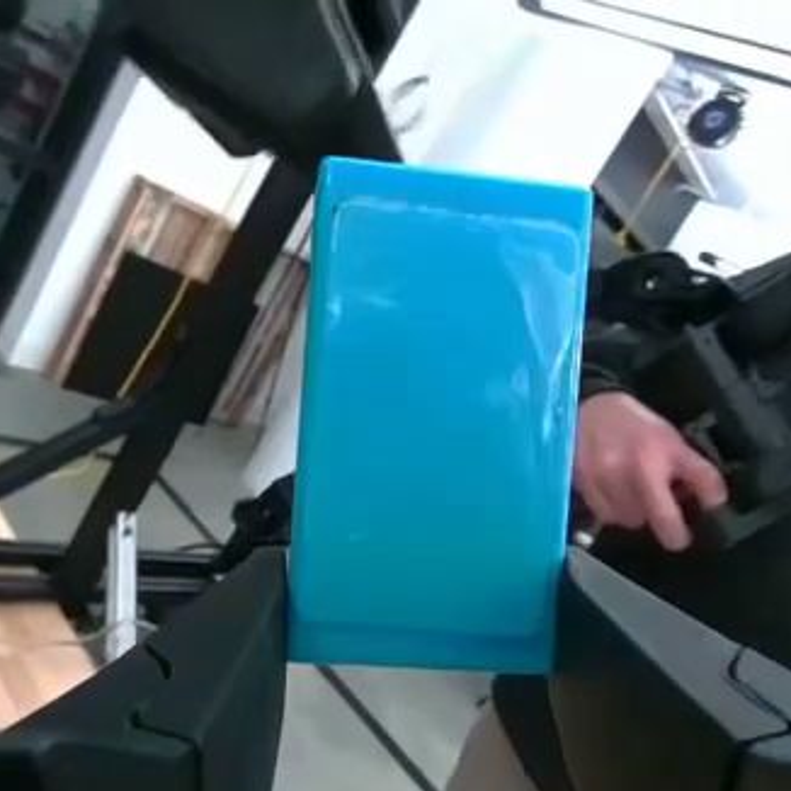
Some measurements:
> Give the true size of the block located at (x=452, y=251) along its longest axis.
61 mm.
